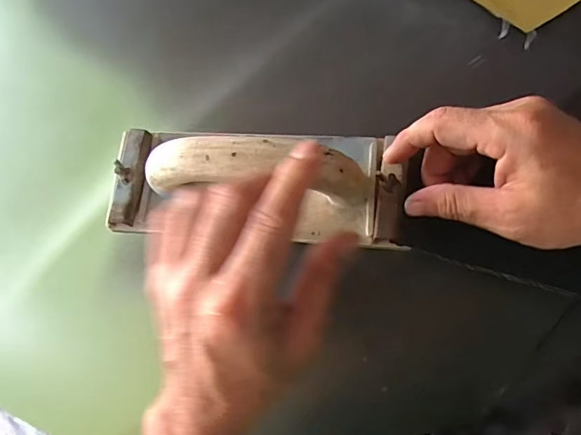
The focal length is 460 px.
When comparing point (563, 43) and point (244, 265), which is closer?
point (244, 265)

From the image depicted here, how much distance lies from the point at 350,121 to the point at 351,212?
0.263ft

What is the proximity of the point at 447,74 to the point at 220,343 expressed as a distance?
0.280m

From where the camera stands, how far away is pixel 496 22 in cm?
37.5

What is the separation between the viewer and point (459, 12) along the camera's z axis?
385mm

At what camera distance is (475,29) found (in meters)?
0.376

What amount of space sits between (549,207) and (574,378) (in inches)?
16.55

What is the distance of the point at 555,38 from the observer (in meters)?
0.363

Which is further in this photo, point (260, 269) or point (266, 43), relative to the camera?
point (266, 43)

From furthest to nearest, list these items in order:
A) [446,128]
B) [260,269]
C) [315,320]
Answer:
[446,128]
[315,320]
[260,269]

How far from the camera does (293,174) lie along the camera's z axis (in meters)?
0.227

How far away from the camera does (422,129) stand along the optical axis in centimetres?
28.1

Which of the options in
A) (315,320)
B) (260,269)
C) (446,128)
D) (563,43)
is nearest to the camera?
(260,269)

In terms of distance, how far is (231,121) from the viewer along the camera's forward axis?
1.220 feet

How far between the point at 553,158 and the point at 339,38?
21.7 cm

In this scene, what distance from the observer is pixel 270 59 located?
0.400 metres

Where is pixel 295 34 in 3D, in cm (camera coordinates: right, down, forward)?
(0.4, -16.2, 40.7)

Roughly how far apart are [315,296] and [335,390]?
13.4 cm

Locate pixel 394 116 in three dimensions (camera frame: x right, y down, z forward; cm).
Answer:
(8.1, -7.9, 35.8)

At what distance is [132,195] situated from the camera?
0.341m

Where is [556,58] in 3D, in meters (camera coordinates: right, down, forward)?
(0.211, -0.126, 0.363)

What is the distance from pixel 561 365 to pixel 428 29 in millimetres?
415
